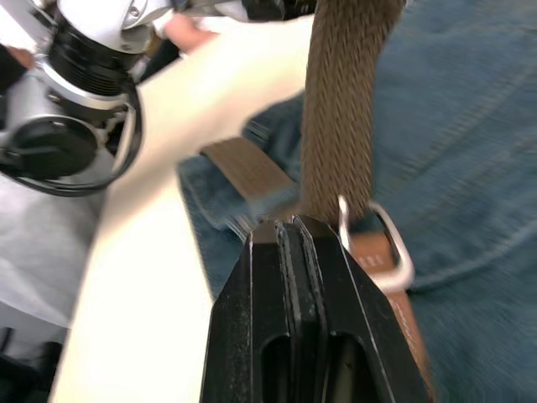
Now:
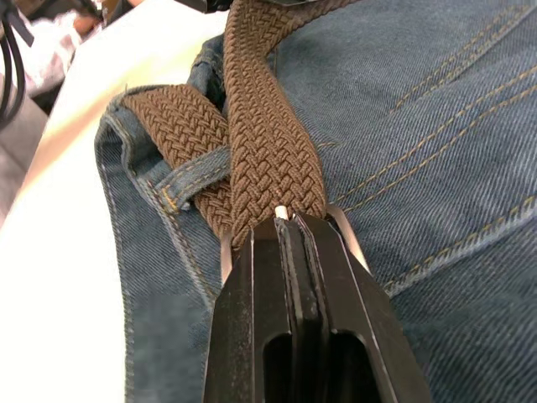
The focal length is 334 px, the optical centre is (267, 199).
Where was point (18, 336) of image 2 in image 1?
[119, 329]
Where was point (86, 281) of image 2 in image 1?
[173, 289]
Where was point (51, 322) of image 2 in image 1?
[146, 319]
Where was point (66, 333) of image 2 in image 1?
[161, 326]
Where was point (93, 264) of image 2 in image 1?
[176, 276]
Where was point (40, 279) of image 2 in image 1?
[130, 287]
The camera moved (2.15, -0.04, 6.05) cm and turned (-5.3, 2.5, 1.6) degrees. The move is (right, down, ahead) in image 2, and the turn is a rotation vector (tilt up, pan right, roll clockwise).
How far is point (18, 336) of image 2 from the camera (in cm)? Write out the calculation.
Same point in image 1: (119, 329)
Lens distortion: small
Without the rotation = (119, 329) rotated by (5.3, -2.5, -1.6) degrees = (110, 301)
Disparity in x = 110 - 18 = 92 px
Pixels from centre = 110 - 267 = -157 px
Depth = (focal length · move right - pixels from centre · move ahead) / disparity = (334 · 2.15 - (-157) · 6.05) / 92 = (718.1 - (-949.85)) / 92 = 1667.95 / 92 = 18.1 cm
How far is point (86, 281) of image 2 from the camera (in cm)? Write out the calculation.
Same point in image 1: (173, 289)
Lens distortion: small
Without the rotation = (173, 289) rotated by (5.3, -2.5, -1.6) degrees = (161, 260)
Disparity in x = 161 - 86 = 75 px
Pixels from centre = 161 - 267 = -106 px
Depth = (focal length · move right - pixels from centre · move ahead) / disparity = (334 · 2.15 - (-106) · 6.05) / 75 = (718.1 - (-641.3)) / 75 = 1359.4 / 75 = 18.1 cm
